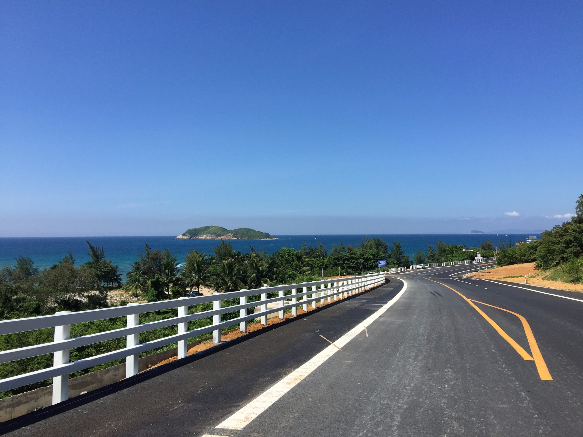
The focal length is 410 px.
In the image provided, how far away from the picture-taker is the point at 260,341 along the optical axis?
9070 millimetres

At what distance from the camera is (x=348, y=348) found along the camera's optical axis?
26.6 ft

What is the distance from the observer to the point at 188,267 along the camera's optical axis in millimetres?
72062

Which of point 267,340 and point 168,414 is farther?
point 267,340

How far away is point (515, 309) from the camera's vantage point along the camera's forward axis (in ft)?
47.2

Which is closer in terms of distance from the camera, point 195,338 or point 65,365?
point 65,365

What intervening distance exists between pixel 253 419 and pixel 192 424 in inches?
25.8

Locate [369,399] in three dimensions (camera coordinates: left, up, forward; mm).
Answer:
(-970, -2238, 5055)

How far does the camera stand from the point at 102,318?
6.16 metres

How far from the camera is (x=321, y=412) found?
4641 millimetres

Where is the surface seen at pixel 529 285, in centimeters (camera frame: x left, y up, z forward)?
(-1885, -529, 3238)

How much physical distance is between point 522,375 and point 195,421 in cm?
470

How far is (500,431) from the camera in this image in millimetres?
4094

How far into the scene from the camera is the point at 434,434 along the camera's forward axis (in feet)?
13.3

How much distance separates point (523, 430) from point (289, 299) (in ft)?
30.3

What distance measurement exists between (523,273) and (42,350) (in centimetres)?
6324

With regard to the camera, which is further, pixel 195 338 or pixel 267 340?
pixel 195 338

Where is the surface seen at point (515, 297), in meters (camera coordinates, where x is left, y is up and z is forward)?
(-11.05, -3.89, 20.19)

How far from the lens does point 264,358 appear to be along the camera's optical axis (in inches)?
289

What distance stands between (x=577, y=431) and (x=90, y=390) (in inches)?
234

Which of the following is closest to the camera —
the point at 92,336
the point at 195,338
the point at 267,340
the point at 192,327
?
the point at 92,336

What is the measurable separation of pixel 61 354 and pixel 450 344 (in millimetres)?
6942

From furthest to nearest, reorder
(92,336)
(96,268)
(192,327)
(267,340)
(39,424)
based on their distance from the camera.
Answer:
(96,268)
(192,327)
(267,340)
(92,336)
(39,424)
